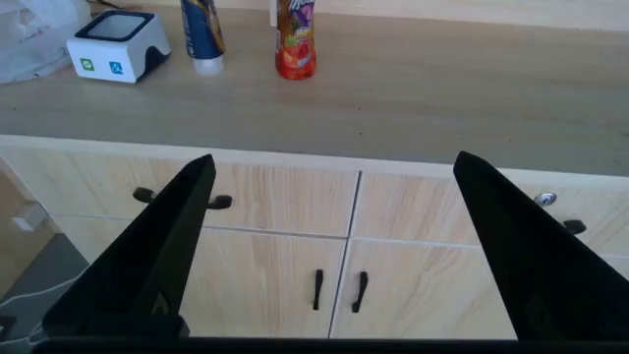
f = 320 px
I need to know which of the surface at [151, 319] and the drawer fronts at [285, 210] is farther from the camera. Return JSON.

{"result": "drawer fronts at [285, 210]"}

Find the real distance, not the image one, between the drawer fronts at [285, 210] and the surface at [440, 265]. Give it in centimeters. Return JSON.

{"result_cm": 30}

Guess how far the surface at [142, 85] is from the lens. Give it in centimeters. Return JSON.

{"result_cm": 48}

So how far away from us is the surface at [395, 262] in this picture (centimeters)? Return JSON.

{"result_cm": 54}

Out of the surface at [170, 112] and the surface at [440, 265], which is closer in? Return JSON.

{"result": "surface at [170, 112]"}

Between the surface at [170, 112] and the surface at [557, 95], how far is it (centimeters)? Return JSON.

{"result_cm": 58}

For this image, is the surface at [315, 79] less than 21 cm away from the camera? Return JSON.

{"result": false}

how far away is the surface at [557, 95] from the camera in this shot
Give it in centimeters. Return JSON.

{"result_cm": 50}

